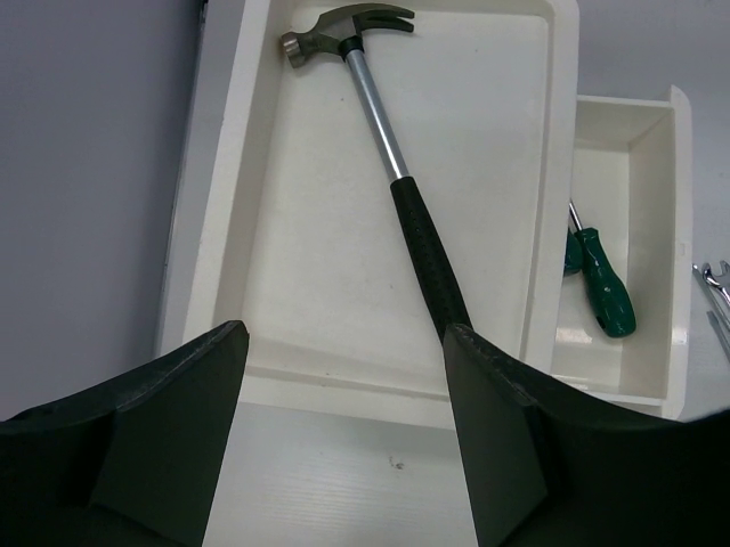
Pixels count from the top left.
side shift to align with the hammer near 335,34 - 0.01m left
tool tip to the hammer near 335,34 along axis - 0.20m
